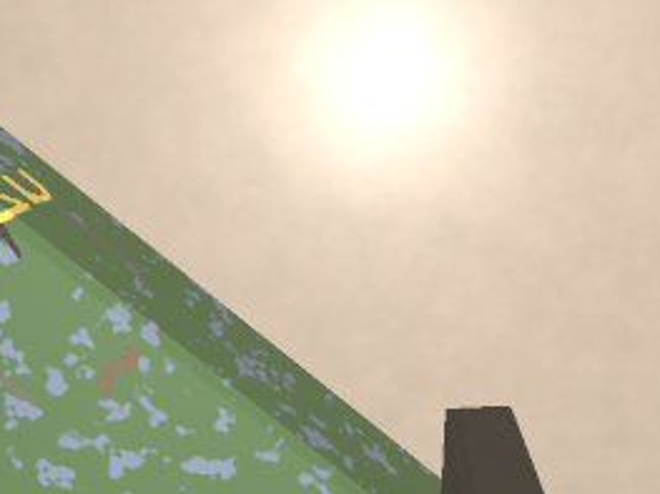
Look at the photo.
Prompt: What is the distance between the camera and the surface at (84, 299) (inches)?
Response: about 6.1 in

Prompt: What depth would a depth sensor at the camera report for the surface at (111, 63) (inches)?
Response: about 39.4 in

Prompt: Which one is farther, camera-wise: the surface at (633, 84) or the surface at (437, 462)?
Response: the surface at (437, 462)

Prompt: How far away from the viewer does the surface at (538, 91) sit (inches)?
Response: about 36.6 in

